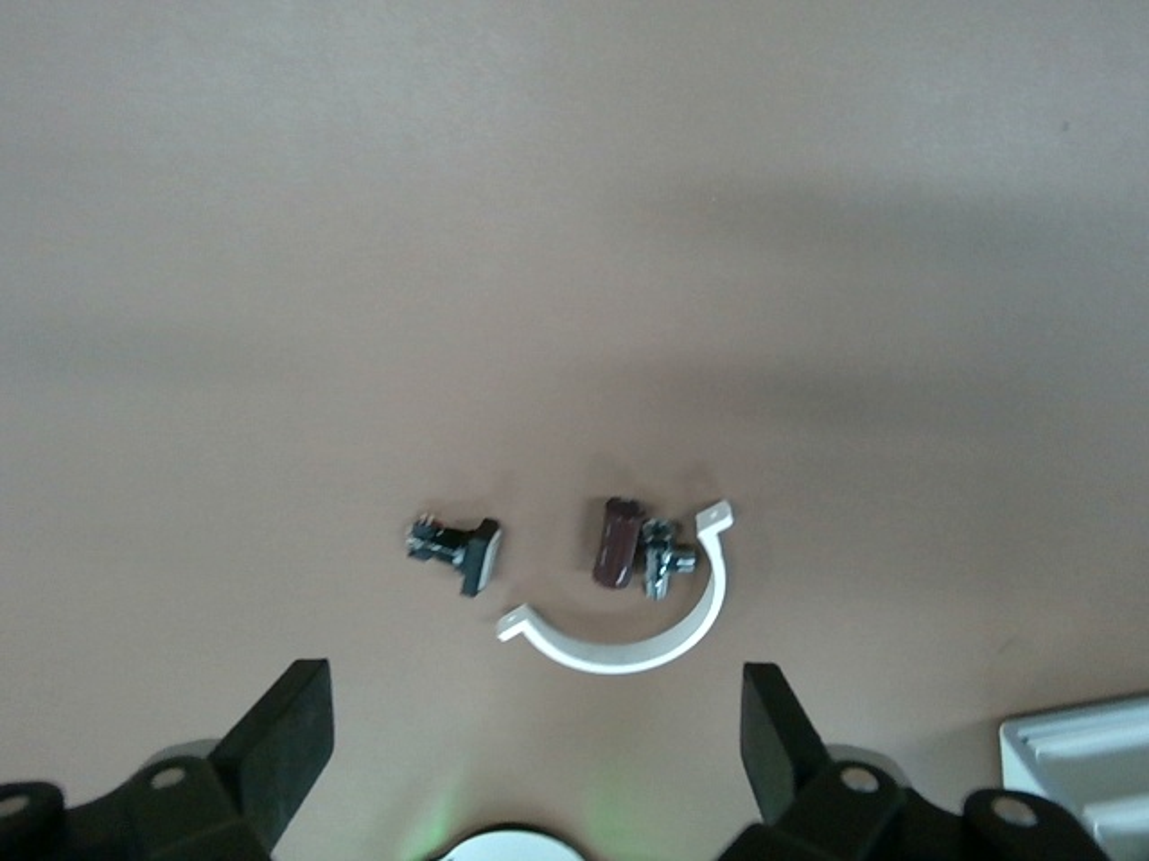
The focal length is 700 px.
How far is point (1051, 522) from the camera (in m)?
0.509
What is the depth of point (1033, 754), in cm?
55.4
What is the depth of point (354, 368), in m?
0.468
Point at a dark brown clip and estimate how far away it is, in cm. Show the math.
Position in the image: (616, 540)
Edge pixels: (610, 589), (627, 499)
Size in the image = √((627 − 610)² + (589 − 499)²) = 92 px
Physical size ≈ 6.7 cm
Depth = focal length × physical size ÷ size in the image = 700 × 6.7 ÷ 92 = 51.0 cm
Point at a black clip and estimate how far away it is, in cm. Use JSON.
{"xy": [460, 544], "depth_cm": 50.6}
